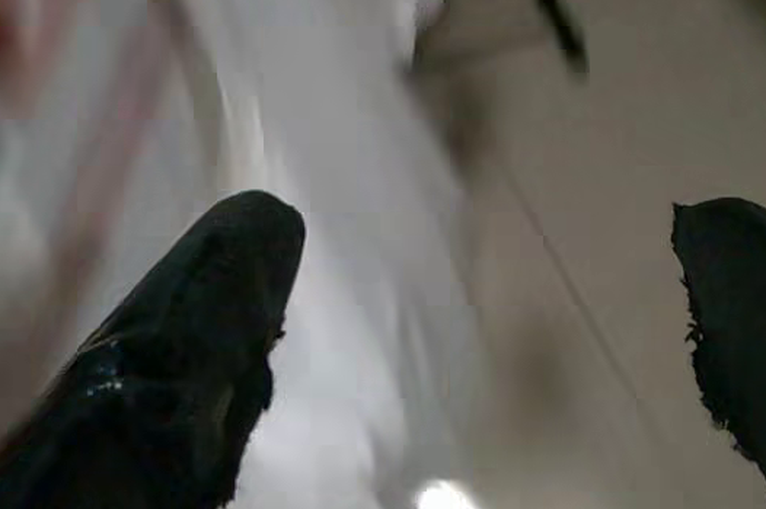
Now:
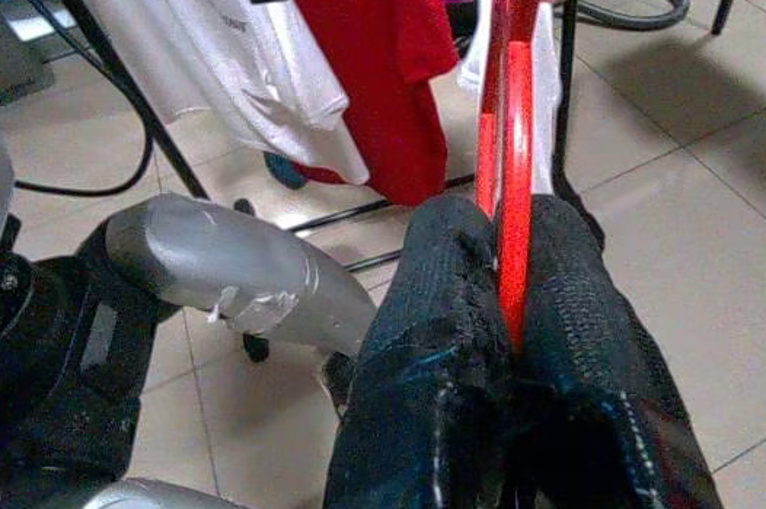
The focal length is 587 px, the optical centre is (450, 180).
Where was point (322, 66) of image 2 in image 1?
out of view
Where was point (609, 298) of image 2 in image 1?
on the gripper
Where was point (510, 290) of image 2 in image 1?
moved
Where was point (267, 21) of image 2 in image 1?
out of view
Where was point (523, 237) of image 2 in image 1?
moved
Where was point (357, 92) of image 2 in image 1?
out of view
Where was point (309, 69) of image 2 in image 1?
out of view
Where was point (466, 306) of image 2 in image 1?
on the gripper
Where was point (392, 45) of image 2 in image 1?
out of view
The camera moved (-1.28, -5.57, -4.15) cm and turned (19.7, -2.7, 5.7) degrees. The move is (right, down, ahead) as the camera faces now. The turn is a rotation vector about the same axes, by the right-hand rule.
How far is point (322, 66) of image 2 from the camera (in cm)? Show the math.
Same point in image 1: out of view, so can't triangulate
Depth by eye ≈ 80.1 cm
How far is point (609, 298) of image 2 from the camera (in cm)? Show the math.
Same point in image 1: it moves with the camera, so can't triangulate
Depth by eye ≈ 6.5 cm
